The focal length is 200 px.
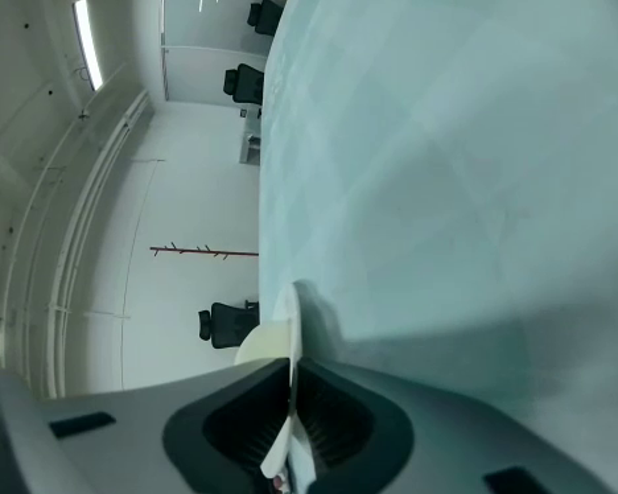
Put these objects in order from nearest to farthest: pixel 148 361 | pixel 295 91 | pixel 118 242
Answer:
pixel 295 91 < pixel 148 361 < pixel 118 242

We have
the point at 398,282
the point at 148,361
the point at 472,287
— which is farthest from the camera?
the point at 148,361

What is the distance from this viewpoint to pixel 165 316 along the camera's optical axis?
1.884 metres

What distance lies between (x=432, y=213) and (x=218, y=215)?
2873 millimetres

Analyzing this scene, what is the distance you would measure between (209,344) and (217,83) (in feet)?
13.179

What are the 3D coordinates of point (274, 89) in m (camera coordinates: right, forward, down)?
(-0.072, 0.386, -0.358)

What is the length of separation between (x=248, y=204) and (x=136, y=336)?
2.285 meters

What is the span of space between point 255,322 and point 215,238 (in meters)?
1.250

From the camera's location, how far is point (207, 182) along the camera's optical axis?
106.52 inches

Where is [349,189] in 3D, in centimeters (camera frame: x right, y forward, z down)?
(2.3, 11.2, -3.3)

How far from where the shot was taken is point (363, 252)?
0.096 meters

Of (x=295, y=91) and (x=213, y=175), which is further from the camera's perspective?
(x=213, y=175)

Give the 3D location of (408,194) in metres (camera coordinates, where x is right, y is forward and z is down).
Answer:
(0.039, 0.074, -0.020)

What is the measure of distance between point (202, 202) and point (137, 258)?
1.144 metres

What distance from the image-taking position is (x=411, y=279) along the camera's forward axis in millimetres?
70

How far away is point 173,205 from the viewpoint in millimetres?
2391

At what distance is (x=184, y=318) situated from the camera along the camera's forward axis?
1.959m

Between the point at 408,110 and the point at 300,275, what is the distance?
0.135 metres

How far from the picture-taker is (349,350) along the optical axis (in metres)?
0.098

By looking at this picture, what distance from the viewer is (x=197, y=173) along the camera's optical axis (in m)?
2.690

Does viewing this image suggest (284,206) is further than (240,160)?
No

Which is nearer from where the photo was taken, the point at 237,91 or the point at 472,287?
the point at 472,287

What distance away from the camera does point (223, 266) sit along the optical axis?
2.378 metres
